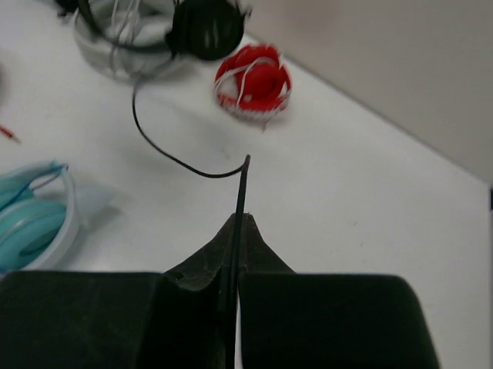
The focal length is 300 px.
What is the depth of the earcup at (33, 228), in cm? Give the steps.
Real size ≈ 6.9 cm
Opposite edges: (33, 198), (33, 260)
Apparent size = 260 - 198 = 62 px
Distance = focal length · real size / apparent size = 300 · 6.9 / 62 = 33.4 cm
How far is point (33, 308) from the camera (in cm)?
3.1
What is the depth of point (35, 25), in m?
0.526
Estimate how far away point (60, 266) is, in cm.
36.9
